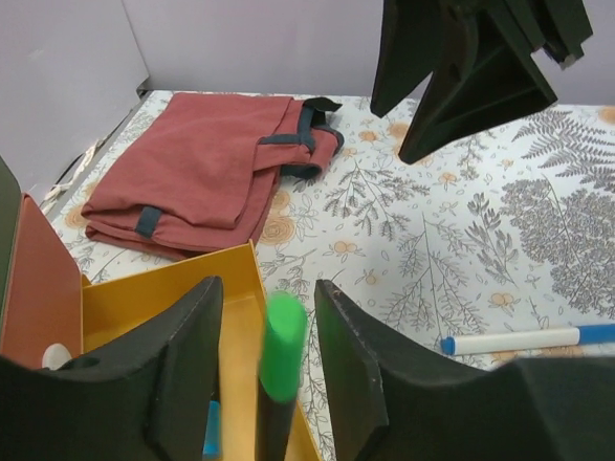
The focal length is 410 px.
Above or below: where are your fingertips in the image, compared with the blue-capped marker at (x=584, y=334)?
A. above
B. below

A. above

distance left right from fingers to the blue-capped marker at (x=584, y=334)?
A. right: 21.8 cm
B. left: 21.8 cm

A. right: 21.8 cm

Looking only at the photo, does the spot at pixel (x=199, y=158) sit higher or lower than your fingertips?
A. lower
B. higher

B. higher

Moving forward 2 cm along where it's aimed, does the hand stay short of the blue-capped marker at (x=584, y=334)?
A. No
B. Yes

B. Yes

